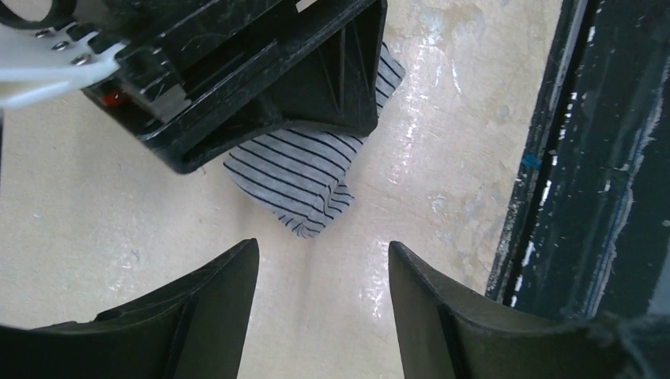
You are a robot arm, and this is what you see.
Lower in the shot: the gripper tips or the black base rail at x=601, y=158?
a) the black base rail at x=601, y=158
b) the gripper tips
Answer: b)
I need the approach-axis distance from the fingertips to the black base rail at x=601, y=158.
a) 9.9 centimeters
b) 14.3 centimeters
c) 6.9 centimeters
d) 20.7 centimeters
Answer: a)
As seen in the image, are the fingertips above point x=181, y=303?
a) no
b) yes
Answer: b)
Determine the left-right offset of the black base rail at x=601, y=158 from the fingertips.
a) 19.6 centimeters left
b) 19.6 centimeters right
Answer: b)
